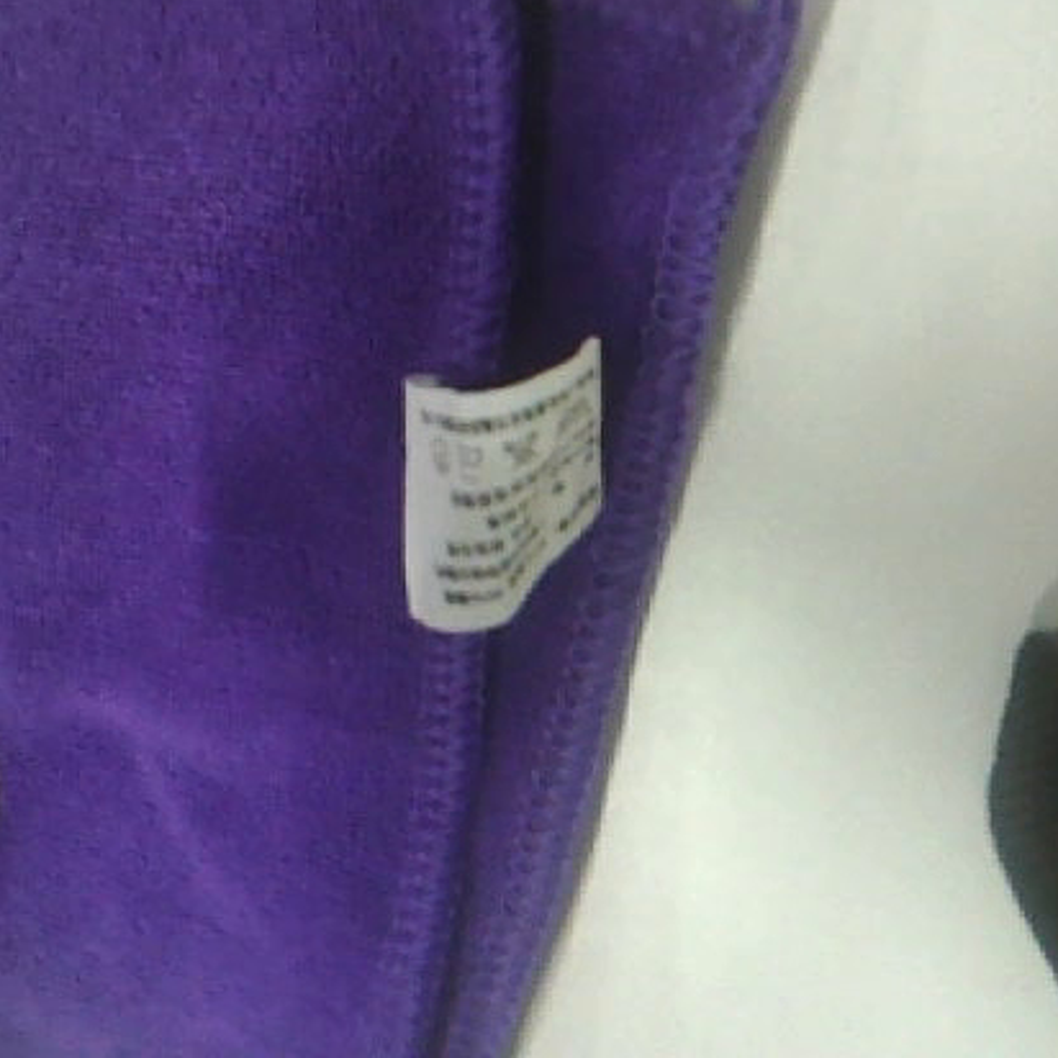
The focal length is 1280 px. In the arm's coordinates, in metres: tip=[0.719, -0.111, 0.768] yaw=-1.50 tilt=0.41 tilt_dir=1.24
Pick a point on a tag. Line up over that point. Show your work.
Tag: at (504, 489)
Spot straight below the gripper: (579, 624)
Offset right in the image ≈ -0.004 m
Offset up in the image ≈ 0.020 m
Image right, in the arm's axes = (cos(yaw), sin(yaw)) = (cos(-1.50), sin(-1.50)) = (0.071, -0.997)
Image up, in the arm's axes = (-sin(yaw), cos(yaw)) = (0.997, 0.071)
Move = offset right × image right + offset up × image up = -0.004 × (0.071, -0.997) + 0.020 × (0.997, 0.071) = (0.020, 0.005) m
Target = tip + move = (0.719, -0.111) + (0.020, 0.005) = (0.739, -0.106) m
Distance to move = √(0.020² + 0.005²) = 0.021 m
Lined up already (within 0.02 m)? 0.021 ≥ 0.02, so no
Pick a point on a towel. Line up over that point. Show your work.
Towel: at (78, 414)
Spot straight below the gripper: (579, 624)
Offset right in the image ≈ -0.066 m
Offset up in the image ≈ 0.019 m
Image right, in the arm's axes = (cos(yaw), sin(yaw)) = (cos(-1.50), sin(-1.50)) = (0.071, -0.997)
Image up, in the arm's axes = (-sin(yaw), cos(yaw)) = (0.997, 0.071)
Move = offset right × image right + offset up × image up = -0.066 × (0.071, -0.997) + 0.019 × (0.997, 0.071) = (0.014, 0.067) m
Target = tip + move = (0.719, -0.111) + (0.014, 0.067) = (0.733, -0.044) m
Distance to move = √(0.014² + 0.067²) = 0.068 m
Lined up already (within 0.02 m)? 0.068 ≥ 0.02, so no
